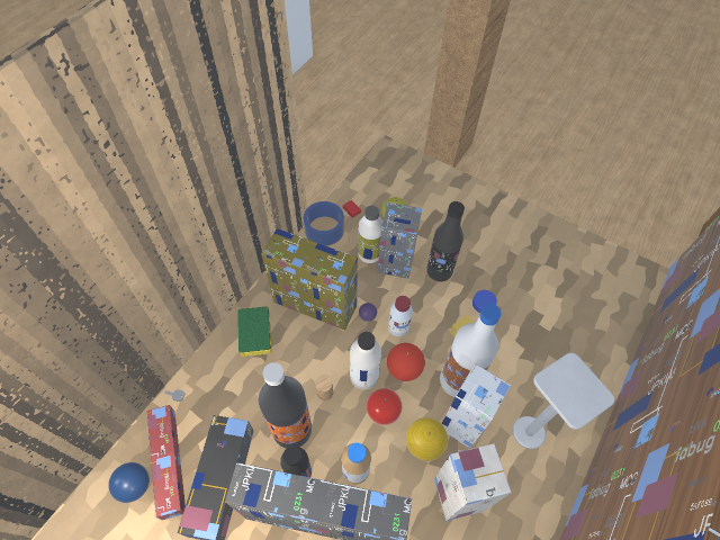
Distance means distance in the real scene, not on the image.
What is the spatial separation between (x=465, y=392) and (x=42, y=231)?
0.833 m

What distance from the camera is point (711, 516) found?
530mm

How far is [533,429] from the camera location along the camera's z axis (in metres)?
1.004

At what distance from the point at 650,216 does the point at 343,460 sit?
5.857 ft

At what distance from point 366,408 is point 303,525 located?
0.262m

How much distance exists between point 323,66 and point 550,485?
2156 mm

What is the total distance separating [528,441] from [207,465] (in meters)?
0.591

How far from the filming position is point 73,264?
114.5 cm

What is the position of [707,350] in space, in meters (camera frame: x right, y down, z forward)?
(0.491, 0.114, 0.771)

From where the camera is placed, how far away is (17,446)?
1.268 meters

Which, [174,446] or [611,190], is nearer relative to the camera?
[174,446]

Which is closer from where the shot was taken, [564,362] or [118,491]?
[564,362]

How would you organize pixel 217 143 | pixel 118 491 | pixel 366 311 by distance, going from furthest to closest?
pixel 217 143 > pixel 366 311 > pixel 118 491

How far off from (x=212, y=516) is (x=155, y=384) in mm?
870

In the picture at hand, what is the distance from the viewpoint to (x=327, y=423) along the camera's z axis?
3.462 feet

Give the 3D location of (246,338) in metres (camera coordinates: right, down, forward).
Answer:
(-0.231, 0.139, 1.116)

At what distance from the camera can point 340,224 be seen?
48.99 inches

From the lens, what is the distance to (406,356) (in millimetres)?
1055

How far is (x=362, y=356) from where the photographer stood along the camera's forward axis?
3.184 feet

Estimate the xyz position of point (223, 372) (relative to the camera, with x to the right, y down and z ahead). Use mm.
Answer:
(-277, 209, 1105)

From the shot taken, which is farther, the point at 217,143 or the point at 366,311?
the point at 217,143

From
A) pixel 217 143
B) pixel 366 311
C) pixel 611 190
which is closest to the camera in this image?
pixel 366 311

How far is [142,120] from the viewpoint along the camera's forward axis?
1.117 meters
